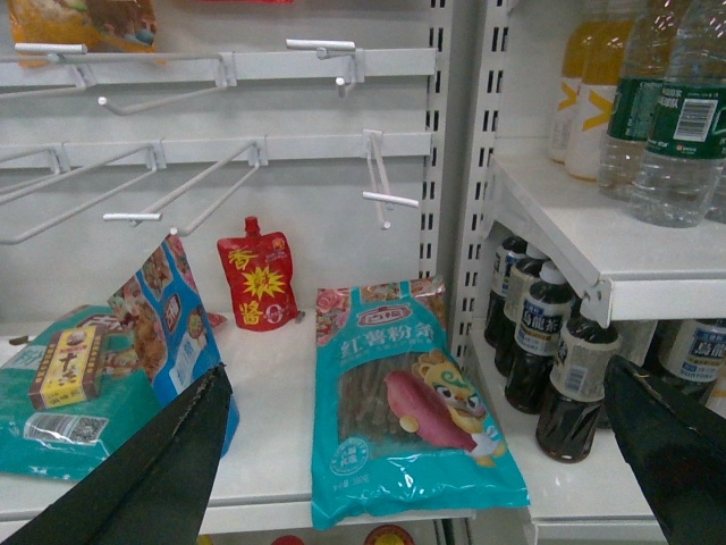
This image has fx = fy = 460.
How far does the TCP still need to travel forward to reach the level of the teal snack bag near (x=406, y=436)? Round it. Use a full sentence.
Along the tool axis, the teal snack bag near (x=406, y=436) sits beyond the tool tip by 10 inches.
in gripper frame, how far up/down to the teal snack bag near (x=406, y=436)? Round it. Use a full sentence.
The TCP, moving up or down in the gripper frame to center on the teal snack bag near (x=406, y=436), needs to go 12 inches down.
